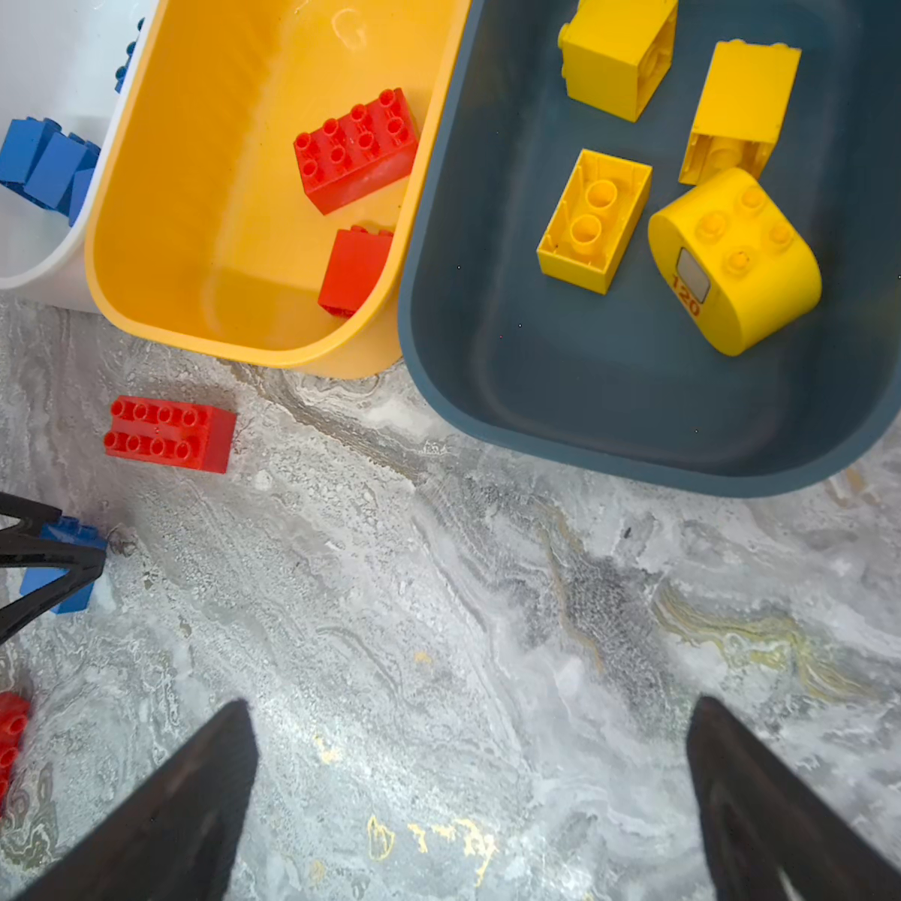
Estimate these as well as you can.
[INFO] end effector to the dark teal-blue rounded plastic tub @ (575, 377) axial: 0.154 metres
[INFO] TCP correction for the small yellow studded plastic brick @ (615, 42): 0.067 metres right / 0.132 metres up
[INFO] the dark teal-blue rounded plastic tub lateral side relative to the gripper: right
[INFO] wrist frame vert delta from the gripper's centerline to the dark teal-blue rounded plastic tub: 0.008 metres up
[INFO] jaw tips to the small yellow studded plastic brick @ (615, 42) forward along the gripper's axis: 0.203 metres
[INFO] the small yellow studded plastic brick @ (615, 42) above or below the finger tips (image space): above
